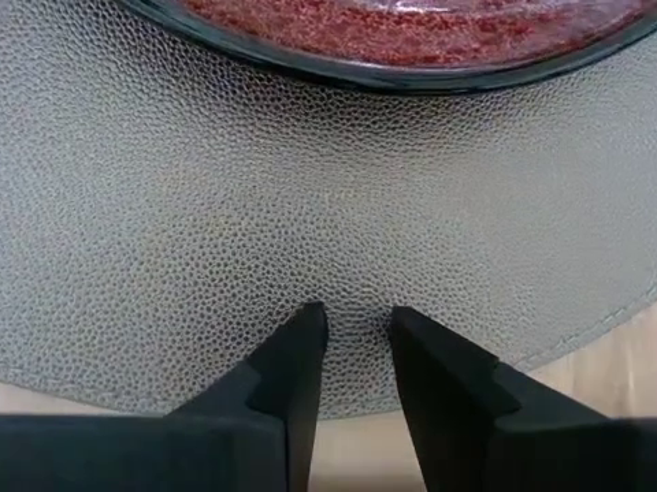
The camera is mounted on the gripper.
Operator: fingertip offset to the red speckled plate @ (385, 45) in gripper frame in centimeters? Format: JSON Positive means right and down and forward.
Robot: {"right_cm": 0.5, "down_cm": -6.5, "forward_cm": 1.8}
